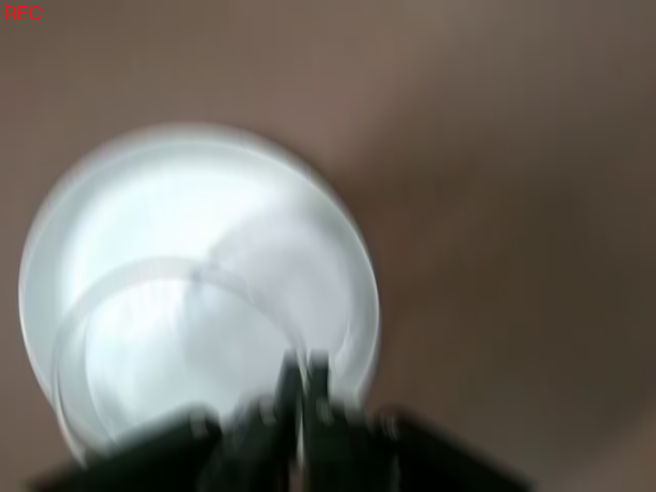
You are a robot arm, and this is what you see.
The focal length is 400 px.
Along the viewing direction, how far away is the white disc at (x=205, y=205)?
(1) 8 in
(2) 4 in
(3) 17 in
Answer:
1
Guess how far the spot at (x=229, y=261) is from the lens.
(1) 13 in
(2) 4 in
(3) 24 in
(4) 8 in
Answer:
4
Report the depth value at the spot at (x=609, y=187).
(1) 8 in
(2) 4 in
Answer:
1
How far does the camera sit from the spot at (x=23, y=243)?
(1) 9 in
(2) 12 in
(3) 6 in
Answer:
1
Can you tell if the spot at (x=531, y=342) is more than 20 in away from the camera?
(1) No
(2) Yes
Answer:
1
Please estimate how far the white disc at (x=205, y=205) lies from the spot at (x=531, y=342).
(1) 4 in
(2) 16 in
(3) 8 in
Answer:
3
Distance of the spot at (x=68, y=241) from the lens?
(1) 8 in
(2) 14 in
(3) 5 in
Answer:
1
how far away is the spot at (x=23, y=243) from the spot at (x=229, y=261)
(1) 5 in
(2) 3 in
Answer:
1
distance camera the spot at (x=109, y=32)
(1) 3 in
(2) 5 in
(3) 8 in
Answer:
3
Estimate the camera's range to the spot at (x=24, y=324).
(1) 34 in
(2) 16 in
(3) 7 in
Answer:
3
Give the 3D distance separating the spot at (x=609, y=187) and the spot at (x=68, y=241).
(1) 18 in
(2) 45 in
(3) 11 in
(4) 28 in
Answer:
3
